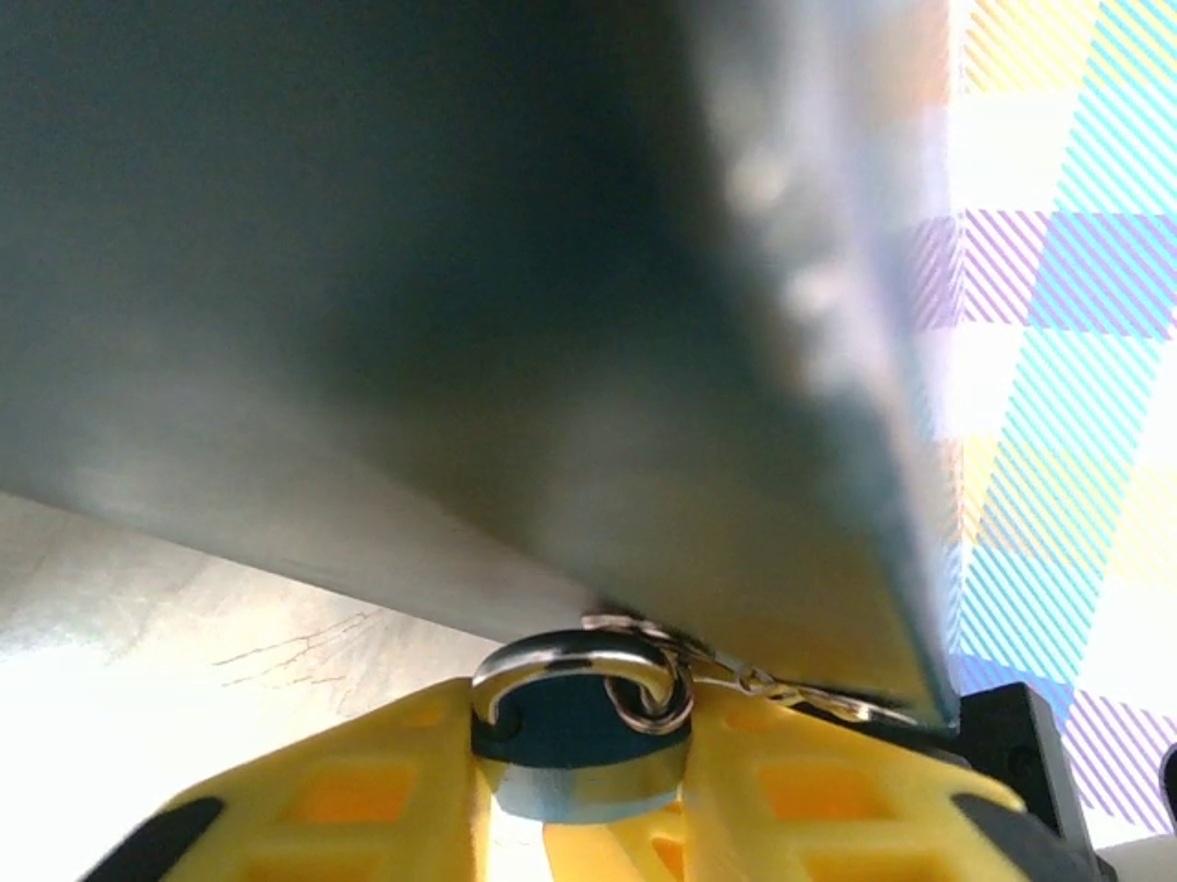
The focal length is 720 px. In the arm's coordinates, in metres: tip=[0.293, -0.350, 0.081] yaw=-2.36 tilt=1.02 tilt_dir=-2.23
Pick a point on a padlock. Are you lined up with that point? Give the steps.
Padlock: at (582, 712)
Spot straight below the gripper: (281, 590)
Offset right in the picture ≈ -0.007 m, after correcting for the viewing angle (in raw pixels, the point is right of the landing spot)
Offset up in the picture ≈ 0.007 m, after correcting for the viewing angle (in raw pixels, the point is below the landing spot)
Picture right, in the arm's axes = (cos(yaw), sin(yaw)) = (cos(-2.36), sin(-2.36)) = (-0.710, -0.704)
Picture up, in the arm's axes = (-sin(yaw), cos(yaw)) = (0.704, -0.710)
Move = offset right × picture right + offset up × picture up = -0.007 × (-0.710, -0.704) + 0.007 × (0.704, -0.710) = (0.010, 0.000) m
New position = tip + move = (0.293, -0.350) + (0.010, 0.000) = (0.303, -0.350) m
Distance to move = √(0.010² + 0.000²) = 0.010 m
Lined up (within 0.02 m)? 0.010 < 0.02, so yes
